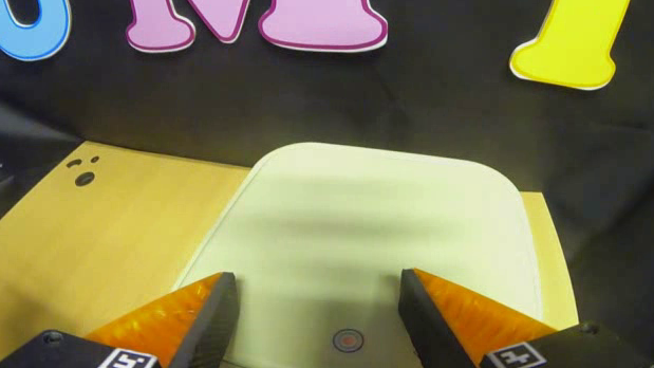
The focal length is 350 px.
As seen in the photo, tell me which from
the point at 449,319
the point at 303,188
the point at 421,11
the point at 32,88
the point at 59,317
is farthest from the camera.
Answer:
the point at 32,88

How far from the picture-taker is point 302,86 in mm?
417

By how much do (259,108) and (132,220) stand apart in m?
0.337

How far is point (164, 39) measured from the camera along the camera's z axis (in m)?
0.369

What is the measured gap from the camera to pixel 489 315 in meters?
0.108

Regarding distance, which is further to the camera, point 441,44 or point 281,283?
point 441,44

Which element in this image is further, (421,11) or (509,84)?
(509,84)

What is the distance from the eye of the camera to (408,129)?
1.498 ft

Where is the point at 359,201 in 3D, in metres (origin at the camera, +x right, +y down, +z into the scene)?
(0.022, 0.014, 0.229)

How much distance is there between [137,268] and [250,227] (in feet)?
1.242

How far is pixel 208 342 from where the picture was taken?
0.346ft

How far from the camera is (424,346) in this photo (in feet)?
0.381

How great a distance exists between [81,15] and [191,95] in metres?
0.233

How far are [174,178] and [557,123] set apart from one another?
678 millimetres

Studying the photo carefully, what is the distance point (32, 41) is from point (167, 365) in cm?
62.0

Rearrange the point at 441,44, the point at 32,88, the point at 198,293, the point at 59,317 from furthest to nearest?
the point at 32,88 > the point at 59,317 > the point at 441,44 > the point at 198,293

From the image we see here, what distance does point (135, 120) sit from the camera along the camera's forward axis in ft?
1.844

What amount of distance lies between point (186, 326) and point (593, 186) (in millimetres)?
657

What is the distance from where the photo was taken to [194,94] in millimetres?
466

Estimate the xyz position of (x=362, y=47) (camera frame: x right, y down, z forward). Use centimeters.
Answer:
(4.1, -16.9, 34.7)

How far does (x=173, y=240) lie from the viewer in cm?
51.9

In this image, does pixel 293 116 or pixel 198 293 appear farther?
pixel 293 116

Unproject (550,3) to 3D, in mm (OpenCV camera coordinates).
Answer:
(240, -200, 249)
